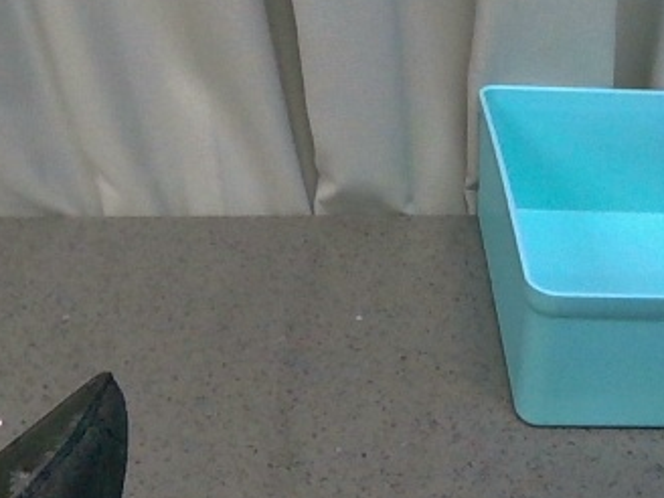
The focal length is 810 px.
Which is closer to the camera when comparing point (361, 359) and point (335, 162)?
point (361, 359)

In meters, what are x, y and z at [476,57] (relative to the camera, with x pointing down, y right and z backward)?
(-0.132, 0.100, -0.553)

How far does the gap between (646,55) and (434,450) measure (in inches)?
12.99

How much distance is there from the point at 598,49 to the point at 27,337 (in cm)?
42.0

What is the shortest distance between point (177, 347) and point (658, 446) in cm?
28.5

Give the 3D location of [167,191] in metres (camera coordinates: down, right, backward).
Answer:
(-0.044, -0.124, -0.622)

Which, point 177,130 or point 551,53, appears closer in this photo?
point 551,53

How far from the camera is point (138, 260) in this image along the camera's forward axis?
1.895 feet

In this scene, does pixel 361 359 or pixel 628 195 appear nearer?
pixel 361 359

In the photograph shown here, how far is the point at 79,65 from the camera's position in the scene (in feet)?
1.836

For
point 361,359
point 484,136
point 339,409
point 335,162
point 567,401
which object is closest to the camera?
point 567,401

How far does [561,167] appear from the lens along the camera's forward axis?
59.8cm

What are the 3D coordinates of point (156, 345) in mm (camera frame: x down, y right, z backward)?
(59, -107, -504)

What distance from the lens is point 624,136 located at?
0.582 metres

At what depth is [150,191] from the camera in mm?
620

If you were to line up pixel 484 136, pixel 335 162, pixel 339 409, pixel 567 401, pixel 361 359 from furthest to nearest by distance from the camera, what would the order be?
pixel 335 162 > pixel 484 136 > pixel 361 359 > pixel 339 409 > pixel 567 401

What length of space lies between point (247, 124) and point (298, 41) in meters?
0.082

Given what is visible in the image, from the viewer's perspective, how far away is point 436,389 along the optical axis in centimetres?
46.8

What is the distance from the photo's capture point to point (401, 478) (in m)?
0.414

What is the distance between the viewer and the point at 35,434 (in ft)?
0.282

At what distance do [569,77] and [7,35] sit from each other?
38.8 centimetres

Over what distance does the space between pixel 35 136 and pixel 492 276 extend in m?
0.342

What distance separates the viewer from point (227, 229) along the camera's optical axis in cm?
60.8
